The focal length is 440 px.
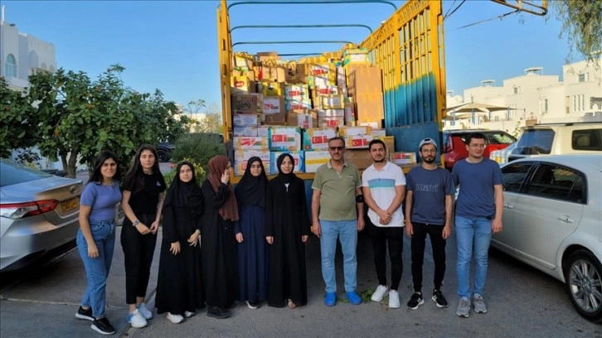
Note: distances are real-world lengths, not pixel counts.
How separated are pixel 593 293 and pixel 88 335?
429 cm

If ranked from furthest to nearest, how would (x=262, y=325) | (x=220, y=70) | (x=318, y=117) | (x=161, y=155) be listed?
(x=161, y=155) → (x=318, y=117) → (x=220, y=70) → (x=262, y=325)

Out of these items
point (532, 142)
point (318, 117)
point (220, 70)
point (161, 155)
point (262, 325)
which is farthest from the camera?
point (161, 155)

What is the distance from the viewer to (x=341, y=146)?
4219mm

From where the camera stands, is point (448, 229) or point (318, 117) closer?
point (448, 229)

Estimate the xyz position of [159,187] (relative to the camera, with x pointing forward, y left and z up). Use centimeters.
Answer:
(390, 126, -17)

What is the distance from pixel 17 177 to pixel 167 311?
2180 millimetres

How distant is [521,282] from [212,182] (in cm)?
360

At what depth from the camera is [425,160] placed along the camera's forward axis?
4.15 metres

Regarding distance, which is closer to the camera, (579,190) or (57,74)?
(579,190)

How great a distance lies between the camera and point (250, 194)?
4.20 meters

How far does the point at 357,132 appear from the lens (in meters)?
5.36

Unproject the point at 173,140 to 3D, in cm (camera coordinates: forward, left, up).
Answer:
(890, 258, 58)

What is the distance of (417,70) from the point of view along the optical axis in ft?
18.6

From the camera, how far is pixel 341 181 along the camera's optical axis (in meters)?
4.23

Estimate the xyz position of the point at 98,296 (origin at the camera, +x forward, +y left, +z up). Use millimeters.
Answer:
(3705, 1713, -1075)

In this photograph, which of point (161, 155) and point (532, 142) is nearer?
point (532, 142)

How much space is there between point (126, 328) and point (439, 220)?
9.78 feet

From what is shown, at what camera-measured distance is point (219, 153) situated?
45.6ft

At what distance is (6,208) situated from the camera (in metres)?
4.00

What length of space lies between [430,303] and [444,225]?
2.77ft

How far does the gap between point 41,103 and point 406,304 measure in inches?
247

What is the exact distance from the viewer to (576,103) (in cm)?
4141
